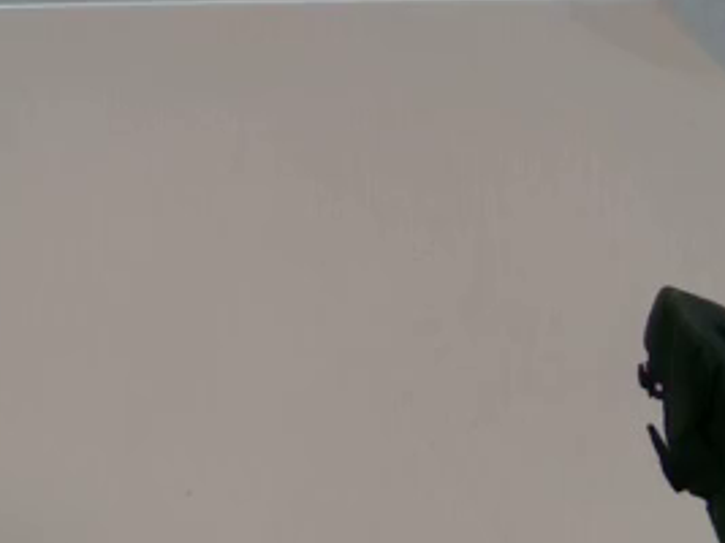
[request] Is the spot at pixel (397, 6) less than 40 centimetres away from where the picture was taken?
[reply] No
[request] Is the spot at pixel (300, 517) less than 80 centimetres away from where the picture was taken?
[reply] Yes
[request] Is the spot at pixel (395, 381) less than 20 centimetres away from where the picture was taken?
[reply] No
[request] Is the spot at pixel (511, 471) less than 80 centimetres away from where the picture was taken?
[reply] Yes
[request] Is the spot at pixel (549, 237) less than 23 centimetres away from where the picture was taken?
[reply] No
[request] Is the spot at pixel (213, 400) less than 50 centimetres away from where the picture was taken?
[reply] Yes
